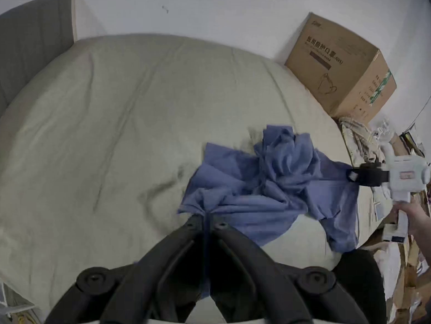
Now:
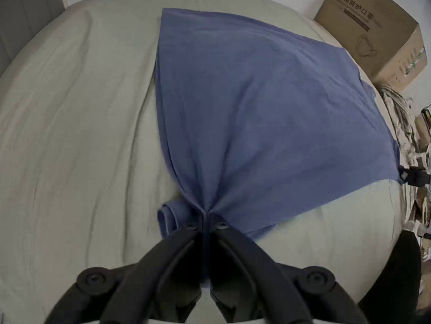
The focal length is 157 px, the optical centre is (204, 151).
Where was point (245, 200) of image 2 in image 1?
[153, 192]
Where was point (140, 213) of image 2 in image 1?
[105, 190]
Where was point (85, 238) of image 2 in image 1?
[78, 199]
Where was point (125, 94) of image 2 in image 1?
[108, 137]
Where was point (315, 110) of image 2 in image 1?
[217, 148]
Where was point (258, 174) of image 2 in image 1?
[162, 180]
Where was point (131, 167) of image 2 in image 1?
[106, 171]
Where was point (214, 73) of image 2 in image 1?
[155, 128]
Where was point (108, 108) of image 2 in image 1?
[99, 143]
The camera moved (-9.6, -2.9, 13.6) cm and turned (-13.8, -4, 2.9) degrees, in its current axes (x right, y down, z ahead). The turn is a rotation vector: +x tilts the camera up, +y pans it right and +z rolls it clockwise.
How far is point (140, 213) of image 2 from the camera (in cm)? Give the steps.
Same point in image 1: (105, 190)
Lens distortion: too large to triangulate
Estimated depth ≈ 10.3 cm
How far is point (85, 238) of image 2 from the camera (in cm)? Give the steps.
Same point in image 1: (78, 199)
Lens distortion: too large to triangulate
Estimated depth ≈ 8.6 cm
